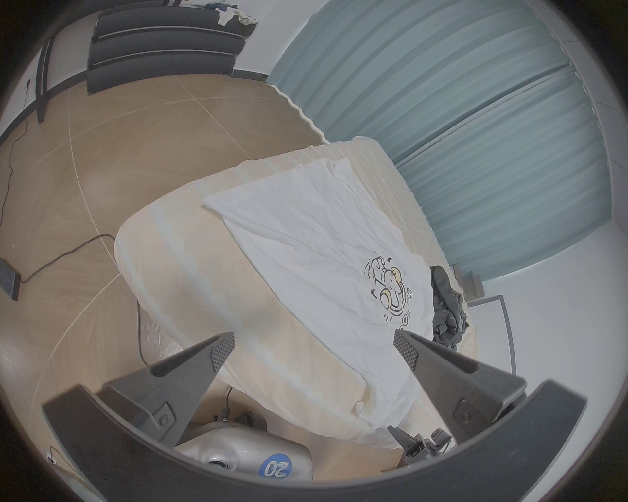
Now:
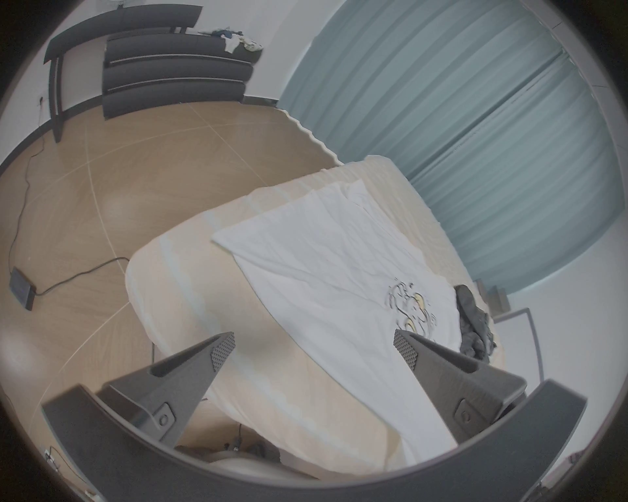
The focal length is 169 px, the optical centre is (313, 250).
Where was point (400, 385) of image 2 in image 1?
[377, 349]
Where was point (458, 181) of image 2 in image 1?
[443, 169]
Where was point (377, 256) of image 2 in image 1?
[358, 230]
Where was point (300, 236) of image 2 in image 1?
[286, 206]
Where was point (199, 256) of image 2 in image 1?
[191, 220]
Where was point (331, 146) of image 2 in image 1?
[319, 124]
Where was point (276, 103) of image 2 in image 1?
[266, 78]
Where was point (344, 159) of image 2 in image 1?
[331, 138]
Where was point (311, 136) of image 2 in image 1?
[300, 113]
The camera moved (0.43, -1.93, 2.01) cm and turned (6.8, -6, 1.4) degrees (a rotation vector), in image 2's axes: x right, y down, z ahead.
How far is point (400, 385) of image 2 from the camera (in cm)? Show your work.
Match in image 1: (377, 349)
Lens distortion: too large to triangulate
Depth by eye ~ 24.7 cm
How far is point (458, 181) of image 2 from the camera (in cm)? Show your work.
Match in image 1: (443, 169)
Lens distortion: too large to triangulate
Depth by eye ~ 108.6 cm
